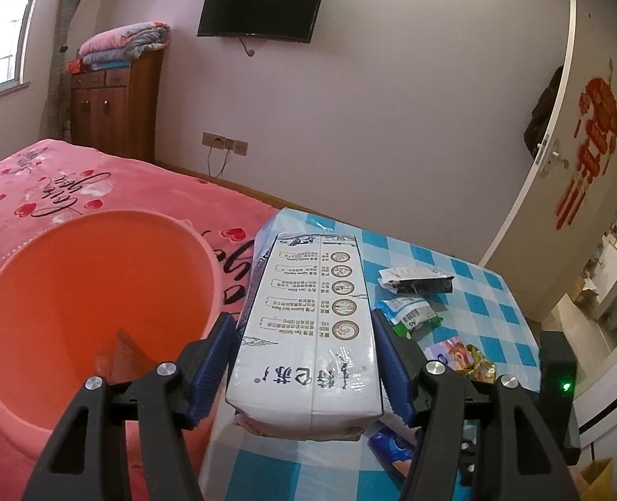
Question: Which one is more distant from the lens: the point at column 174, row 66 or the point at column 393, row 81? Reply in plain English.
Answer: Looking at the point at column 174, row 66 and the point at column 393, row 81, the one further back is the point at column 174, row 66.

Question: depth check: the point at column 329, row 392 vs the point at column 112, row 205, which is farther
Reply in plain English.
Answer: In this photo, of the point at column 329, row 392 and the point at column 112, row 205, the more distant one is the point at column 112, row 205.

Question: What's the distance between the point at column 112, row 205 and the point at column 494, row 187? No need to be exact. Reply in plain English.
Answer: A string stretched from the point at column 112, row 205 to the point at column 494, row 187 would measure 1790 mm.

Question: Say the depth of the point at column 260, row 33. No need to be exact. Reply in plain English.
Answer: Measured from the camera, the point at column 260, row 33 is 1080 mm away.

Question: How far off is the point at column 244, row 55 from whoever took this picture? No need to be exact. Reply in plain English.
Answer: From the viewpoint of this photo, the point at column 244, row 55 is 1240 mm away.

